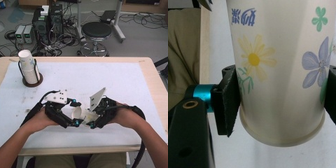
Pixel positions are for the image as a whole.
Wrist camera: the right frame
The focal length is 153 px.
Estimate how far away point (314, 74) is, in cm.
8.1
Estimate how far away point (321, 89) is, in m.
0.089
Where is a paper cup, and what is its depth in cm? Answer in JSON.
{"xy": [280, 70], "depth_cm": 7.6}
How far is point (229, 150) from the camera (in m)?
0.179
